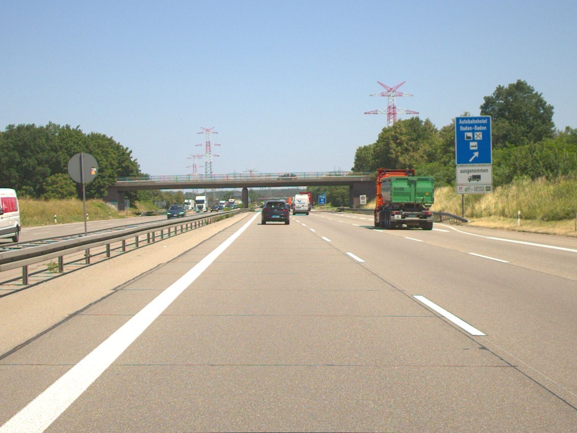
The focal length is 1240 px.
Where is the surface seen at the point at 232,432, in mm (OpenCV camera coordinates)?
(-373, 1415, 8155)

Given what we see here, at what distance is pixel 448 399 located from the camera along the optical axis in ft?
31.6

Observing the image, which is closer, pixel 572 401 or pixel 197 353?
pixel 572 401

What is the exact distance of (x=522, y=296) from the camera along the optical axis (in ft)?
66.4

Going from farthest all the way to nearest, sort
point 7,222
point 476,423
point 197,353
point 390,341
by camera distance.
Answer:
point 7,222
point 390,341
point 197,353
point 476,423

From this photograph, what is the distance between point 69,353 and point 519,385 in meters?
4.56

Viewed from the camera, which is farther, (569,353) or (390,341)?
(390,341)

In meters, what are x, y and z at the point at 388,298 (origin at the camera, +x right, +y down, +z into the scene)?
(1.60, 1.30, 19.81)

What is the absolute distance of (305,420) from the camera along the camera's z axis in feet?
28.5

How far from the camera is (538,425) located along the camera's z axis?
848 centimetres

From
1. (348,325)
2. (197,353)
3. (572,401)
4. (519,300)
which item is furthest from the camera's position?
(519,300)

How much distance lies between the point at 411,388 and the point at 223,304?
8367mm

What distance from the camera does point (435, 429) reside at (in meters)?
8.34

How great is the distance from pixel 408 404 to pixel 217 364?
2.69 m

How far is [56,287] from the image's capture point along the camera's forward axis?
72.3 ft

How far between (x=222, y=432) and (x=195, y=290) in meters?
12.8

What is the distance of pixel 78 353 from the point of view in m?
12.3

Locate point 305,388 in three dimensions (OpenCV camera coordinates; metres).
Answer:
(0.14, 1.40, 10.12)

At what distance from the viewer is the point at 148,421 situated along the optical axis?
859 centimetres

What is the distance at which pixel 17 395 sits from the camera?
31.8 feet

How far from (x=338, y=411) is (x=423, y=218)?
6298cm

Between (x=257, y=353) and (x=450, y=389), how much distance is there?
294cm

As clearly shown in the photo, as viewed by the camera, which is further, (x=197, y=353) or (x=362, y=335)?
(x=362, y=335)
